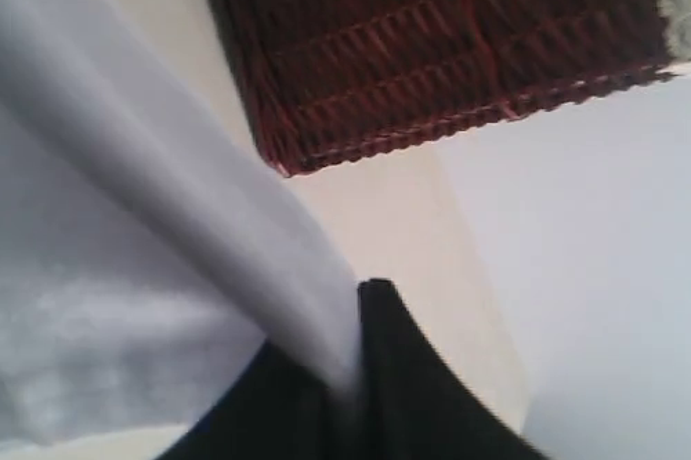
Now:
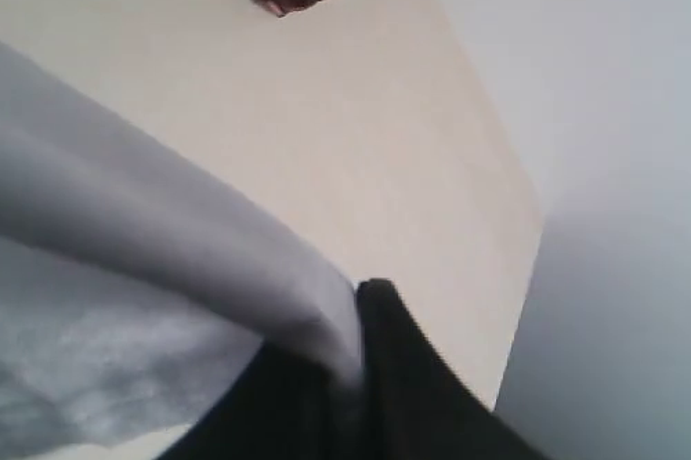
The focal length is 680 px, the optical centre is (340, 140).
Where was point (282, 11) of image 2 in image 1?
[289, 173]
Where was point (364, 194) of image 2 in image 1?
hidden
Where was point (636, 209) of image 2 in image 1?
[633, 404]
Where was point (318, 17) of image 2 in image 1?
[325, 181]
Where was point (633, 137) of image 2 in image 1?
[630, 328]
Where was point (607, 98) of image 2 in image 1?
[604, 285]
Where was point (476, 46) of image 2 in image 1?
[477, 218]
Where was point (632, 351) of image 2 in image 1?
out of view
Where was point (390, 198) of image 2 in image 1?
hidden
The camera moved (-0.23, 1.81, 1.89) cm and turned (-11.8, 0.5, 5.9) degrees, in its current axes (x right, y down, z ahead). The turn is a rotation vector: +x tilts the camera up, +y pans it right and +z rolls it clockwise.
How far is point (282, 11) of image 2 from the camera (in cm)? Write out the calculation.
In image 1: (289, 173)
Lens distortion: small
With the camera's turn undone = (289, 173) rotated by (11.8, -0.5, -5.9) degrees = (279, 38)
Shift in y = 38 - 11 = 27 px
Pixels from centre = 38 - 140 = -102 px
Depth = (focal length × move down - pixels from centre × move ahead) / shift = (680 × 1.81 - (-102) × 1.89) / 27 = (1230.8 - (-192.78)) / 27 = 1423.58 / 27 = 52.7 cm
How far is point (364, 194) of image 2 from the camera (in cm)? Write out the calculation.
In image 1: hidden, so can't triangulate
Depth by eye ≈ 58.6 cm
